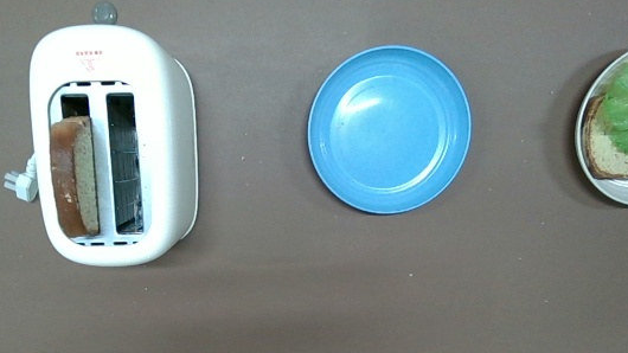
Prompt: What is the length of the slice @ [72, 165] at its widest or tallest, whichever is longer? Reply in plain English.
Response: Based on the photo, the length of the slice @ [72, 165] is estimated at 10.1 cm.

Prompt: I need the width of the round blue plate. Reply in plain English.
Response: In reality, the round blue plate is 19.8 cm wide.

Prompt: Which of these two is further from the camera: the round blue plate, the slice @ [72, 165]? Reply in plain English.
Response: Depth comparison of the round blue plate and the slice @ [72, 165]: the farther is the round blue plate.

